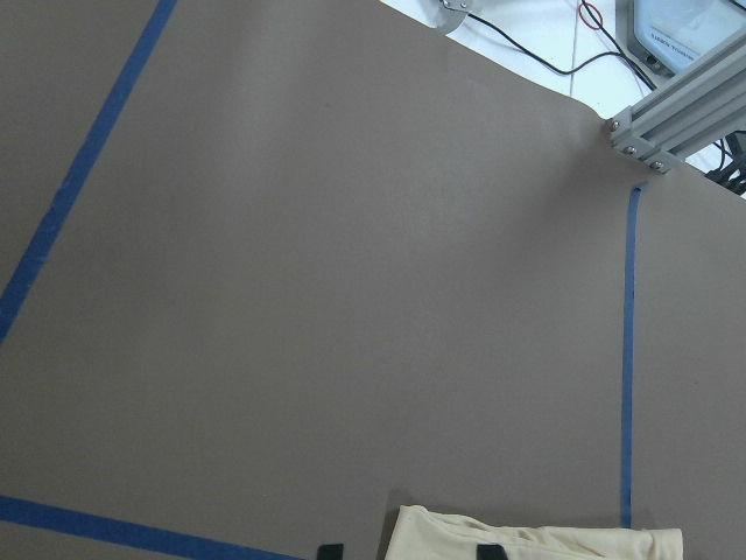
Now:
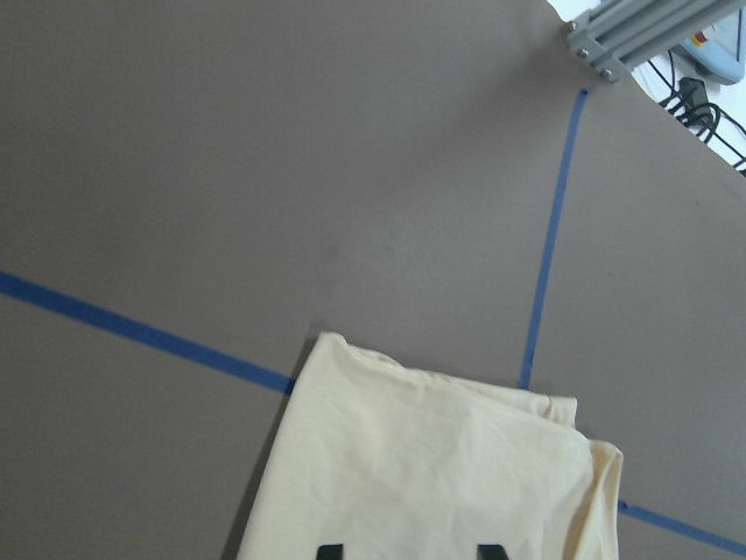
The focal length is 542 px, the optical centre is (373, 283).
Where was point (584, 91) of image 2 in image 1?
[637, 188]
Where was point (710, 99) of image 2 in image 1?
out of view
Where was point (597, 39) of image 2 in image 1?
[643, 136]
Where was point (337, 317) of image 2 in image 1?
[415, 481]
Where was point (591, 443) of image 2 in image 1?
out of view
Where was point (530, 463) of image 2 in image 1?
out of view
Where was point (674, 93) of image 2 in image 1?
[725, 156]
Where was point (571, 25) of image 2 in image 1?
[613, 123]
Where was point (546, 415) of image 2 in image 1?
[650, 556]
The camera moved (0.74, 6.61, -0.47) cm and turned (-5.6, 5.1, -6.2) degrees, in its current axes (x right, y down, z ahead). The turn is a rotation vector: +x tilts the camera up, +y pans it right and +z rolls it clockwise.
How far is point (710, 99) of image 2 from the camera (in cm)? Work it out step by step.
Match in image 1: out of view, so can't triangulate
Estimated depth ≈ 76.9 cm
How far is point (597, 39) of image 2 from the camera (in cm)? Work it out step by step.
Match in image 1: (643, 136)
Lens distortion: small
With the camera's turn undone = (643, 136) rotated by (5.6, -5.1, 6.2) degrees = (609, 112)
Shift in y = 112 - 39 = 73 px
Pixels from centre = 112 - 283 = -171 px
Depth = (focal length × move down - pixels from centre × move ahead) / shift = (542 × 6.61 - (-171) × (-0.47)) / 73 = (3582.62 - 80.37) / 73 = 3502.25 / 73 = 48.0 cm
